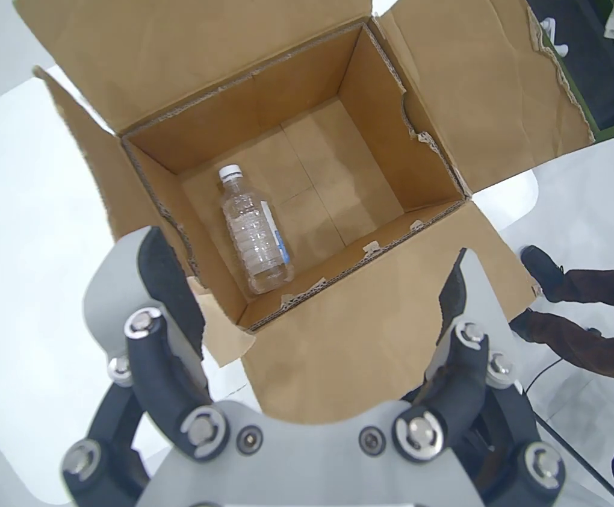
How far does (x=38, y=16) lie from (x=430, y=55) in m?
0.35

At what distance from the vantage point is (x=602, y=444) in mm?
1219

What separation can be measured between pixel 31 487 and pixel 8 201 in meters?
0.44

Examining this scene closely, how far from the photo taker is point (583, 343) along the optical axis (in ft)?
2.87

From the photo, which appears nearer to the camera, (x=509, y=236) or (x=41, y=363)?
(x=41, y=363)

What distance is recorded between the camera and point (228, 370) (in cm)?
44.7

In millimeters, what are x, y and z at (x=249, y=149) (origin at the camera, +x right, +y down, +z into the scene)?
(-89, -161, 440)

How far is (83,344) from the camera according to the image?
16.60 inches

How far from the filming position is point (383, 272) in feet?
0.96

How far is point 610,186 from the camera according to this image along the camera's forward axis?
123.5cm

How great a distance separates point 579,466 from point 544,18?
1.81 metres

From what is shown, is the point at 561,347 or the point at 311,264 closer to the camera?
the point at 311,264

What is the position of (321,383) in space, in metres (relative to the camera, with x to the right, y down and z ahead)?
(0.014, 0.123, 0.277)

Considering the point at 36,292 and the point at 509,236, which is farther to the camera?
the point at 509,236

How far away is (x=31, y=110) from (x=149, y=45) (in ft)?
1.07

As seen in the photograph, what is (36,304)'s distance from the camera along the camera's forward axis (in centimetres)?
41.2

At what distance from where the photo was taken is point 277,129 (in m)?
0.44
